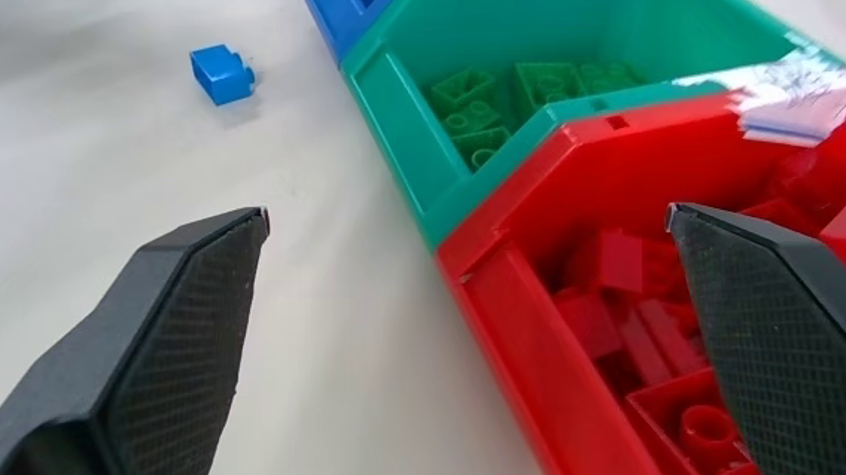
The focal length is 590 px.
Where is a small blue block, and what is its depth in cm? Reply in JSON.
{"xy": [221, 73], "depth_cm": 29.8}
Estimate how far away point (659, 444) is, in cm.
15.1
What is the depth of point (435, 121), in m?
0.236
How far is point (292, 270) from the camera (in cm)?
23.3
